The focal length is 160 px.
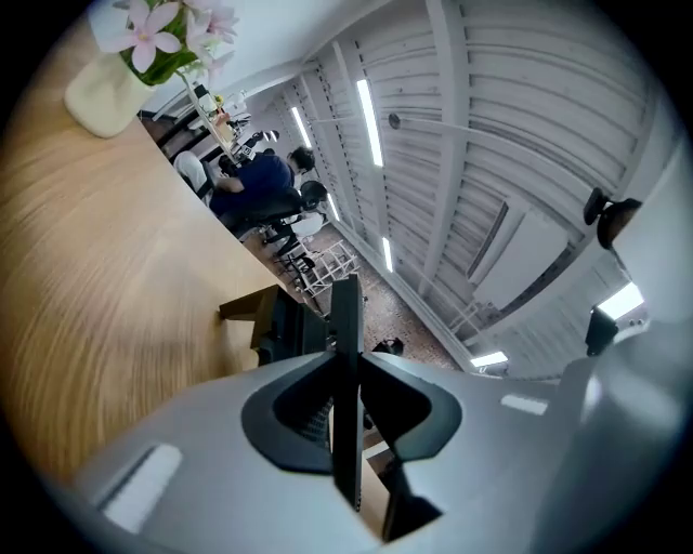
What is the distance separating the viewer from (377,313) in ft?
15.495

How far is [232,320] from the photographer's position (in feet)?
0.616

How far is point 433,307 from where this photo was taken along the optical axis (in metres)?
4.229

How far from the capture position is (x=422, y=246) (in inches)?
131.40

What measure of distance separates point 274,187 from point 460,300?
3789 millimetres

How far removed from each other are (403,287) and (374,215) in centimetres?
224.9

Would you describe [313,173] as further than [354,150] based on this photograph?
Yes

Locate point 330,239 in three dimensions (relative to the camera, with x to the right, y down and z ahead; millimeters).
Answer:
(-598, -1301, 5773)

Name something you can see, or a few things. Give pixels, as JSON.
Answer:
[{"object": "handset", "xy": [347, 325]}]

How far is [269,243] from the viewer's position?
12.166ft

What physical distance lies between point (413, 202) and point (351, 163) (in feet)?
6.988

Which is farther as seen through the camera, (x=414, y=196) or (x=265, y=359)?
(x=414, y=196)

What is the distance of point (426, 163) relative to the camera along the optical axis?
1.980m

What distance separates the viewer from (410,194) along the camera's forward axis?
2.690 metres

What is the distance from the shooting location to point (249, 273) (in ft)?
1.036

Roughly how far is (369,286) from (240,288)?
499.9cm

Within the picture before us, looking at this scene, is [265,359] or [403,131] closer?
[265,359]

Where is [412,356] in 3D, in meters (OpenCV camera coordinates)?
(1.753, 2.204, 3.996)
